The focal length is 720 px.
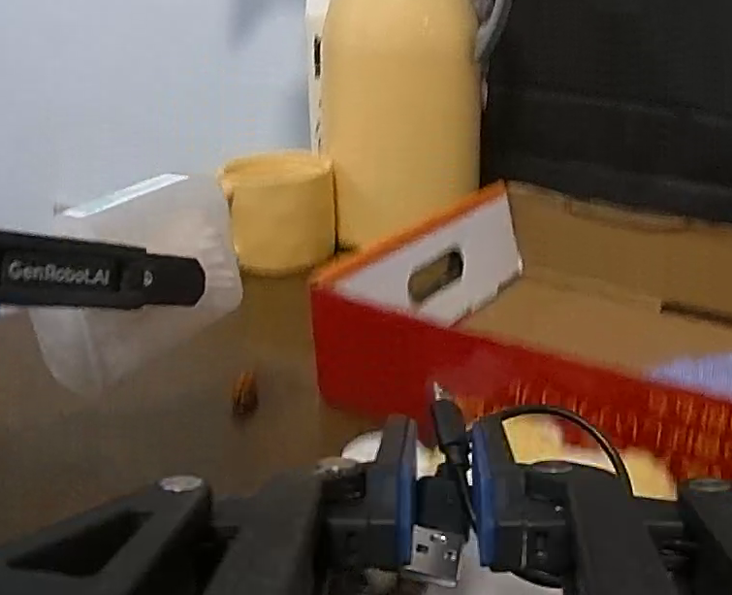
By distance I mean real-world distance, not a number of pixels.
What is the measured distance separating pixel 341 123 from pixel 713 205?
329 millimetres

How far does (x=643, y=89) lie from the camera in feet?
1.910

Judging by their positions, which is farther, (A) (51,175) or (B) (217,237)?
(A) (51,175)

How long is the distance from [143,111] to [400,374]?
920 mm

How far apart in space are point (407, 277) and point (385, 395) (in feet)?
0.305

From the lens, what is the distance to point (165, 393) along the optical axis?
1.348ft

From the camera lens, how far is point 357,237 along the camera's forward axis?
0.611 meters

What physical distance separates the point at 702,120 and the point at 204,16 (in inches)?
28.64

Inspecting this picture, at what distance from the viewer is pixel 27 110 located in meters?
1.320

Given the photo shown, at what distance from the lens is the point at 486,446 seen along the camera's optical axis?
11.5cm

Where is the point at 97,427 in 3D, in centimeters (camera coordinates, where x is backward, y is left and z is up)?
(-37.8, 15.0, -7.2)

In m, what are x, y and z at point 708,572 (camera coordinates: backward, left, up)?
(-0.073, -0.039, -0.033)

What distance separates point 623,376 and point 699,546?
8.33 inches

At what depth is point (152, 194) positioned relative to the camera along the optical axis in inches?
10.54

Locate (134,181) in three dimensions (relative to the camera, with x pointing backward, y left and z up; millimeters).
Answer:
(-1185, 401, 194)

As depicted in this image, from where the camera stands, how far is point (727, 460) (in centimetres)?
26.3

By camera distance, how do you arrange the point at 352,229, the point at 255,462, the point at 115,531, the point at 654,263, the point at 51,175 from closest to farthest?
the point at 115,531 → the point at 255,462 → the point at 654,263 → the point at 352,229 → the point at 51,175

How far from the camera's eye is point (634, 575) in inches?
2.65

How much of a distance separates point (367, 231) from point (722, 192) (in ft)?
1.017

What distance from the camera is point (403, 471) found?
4.23 inches

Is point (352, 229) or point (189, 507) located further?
point (352, 229)

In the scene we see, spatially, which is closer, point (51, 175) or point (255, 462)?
point (255, 462)

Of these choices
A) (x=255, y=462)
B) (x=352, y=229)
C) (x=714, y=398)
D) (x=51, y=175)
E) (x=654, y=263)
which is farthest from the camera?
(x=51, y=175)
